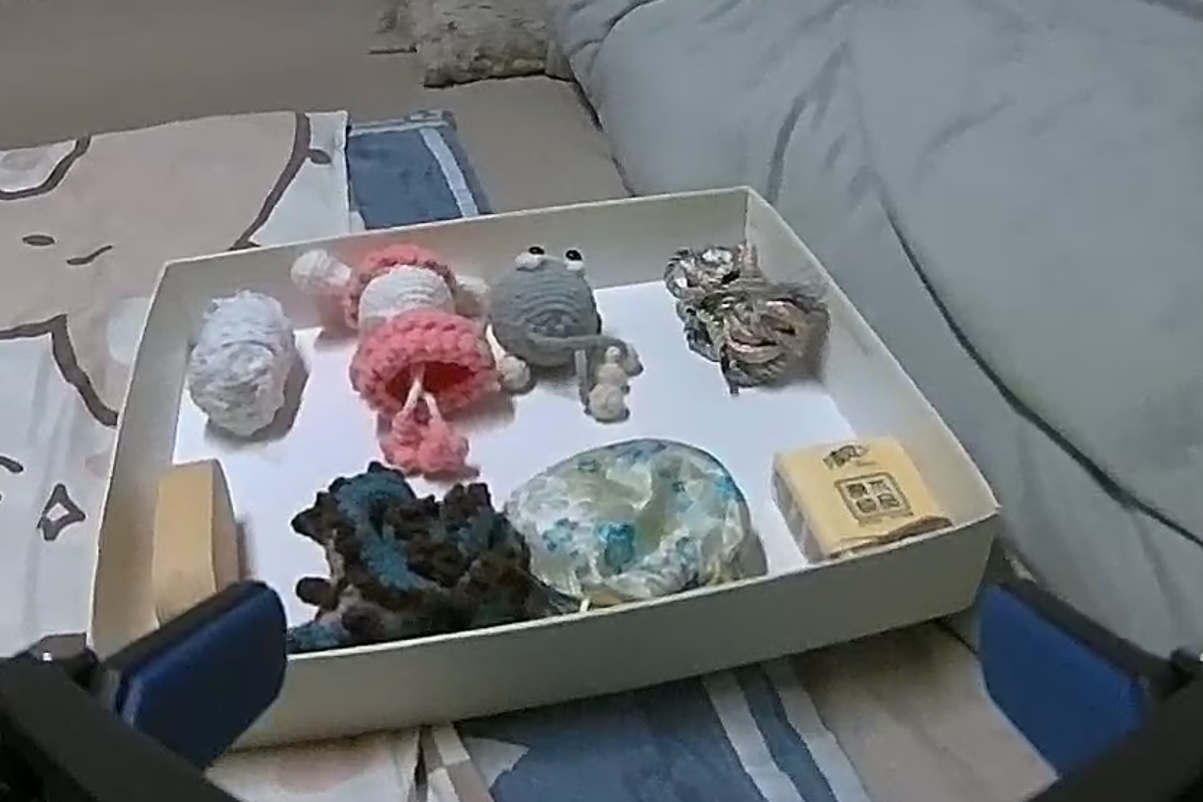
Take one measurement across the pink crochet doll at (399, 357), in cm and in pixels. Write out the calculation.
Real size: about 6.3 cm
Endpoints: (352, 381), (480, 317)
Apparent size = sqrt((480 - 352)^2 + (381 - 317)^2) = 143 px
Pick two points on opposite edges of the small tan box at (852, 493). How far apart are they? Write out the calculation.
Real size: about 5.6 cm
Endpoints: (782, 512), (920, 476)
Apparent size = sqrt((920 - 782)^2 + (512 - 476)^2) = 143 px
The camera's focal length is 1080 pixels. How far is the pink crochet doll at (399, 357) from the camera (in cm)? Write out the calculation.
Depth = focal length * real size / apparent size = 1080 * 6.3 / 143 = 47.6 cm
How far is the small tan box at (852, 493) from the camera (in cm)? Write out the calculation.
Depth = focal length * real size / apparent size = 1080 * 5.6 / 143 = 42.3 cm
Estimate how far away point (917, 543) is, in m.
0.35
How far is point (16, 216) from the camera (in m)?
0.64
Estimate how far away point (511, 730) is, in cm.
34.3
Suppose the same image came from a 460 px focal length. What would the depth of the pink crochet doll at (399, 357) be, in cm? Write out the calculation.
Depth = focal length * real size / apparent size = 460 * 6.3 / 143 = 20.3 cm
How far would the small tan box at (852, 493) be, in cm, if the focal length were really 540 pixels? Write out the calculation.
Depth = focal length * real size / apparent size = 540 * 5.6 / 143 = 21.1 cm
